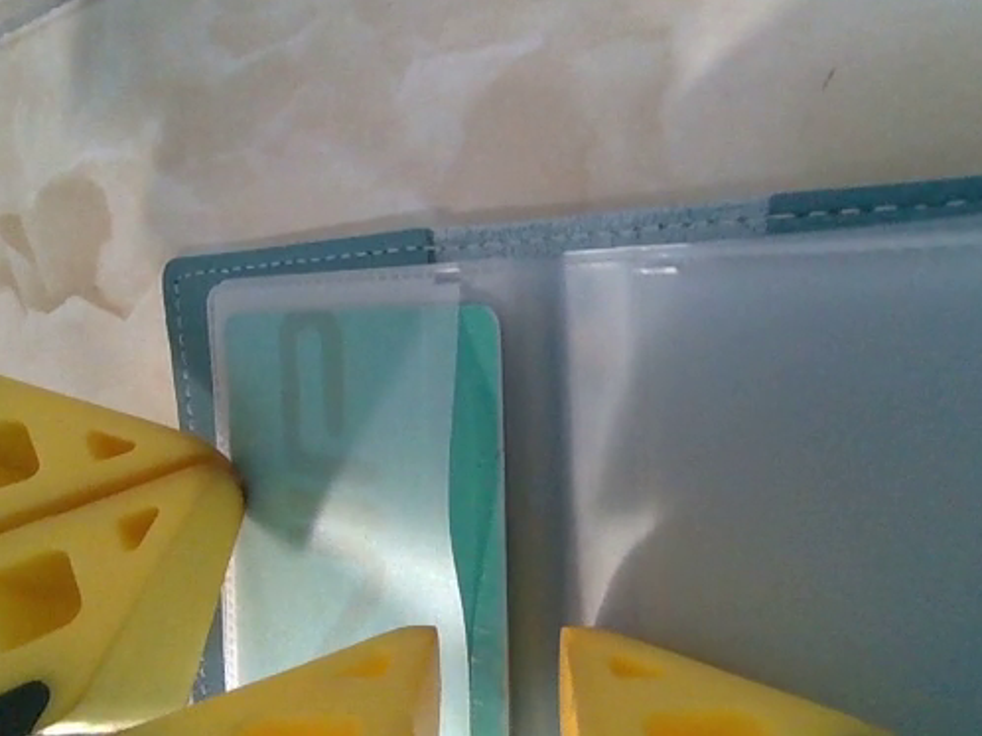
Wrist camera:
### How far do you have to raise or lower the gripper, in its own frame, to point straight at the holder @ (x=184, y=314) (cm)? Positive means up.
2.3

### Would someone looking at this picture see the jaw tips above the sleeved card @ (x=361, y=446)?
no

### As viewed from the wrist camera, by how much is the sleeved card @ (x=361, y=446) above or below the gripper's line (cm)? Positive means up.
1.3

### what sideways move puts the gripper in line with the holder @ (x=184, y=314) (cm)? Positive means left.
5.5

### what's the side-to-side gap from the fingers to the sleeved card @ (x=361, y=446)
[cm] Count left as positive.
2.1

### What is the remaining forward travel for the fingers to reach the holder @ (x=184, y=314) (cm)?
5.8

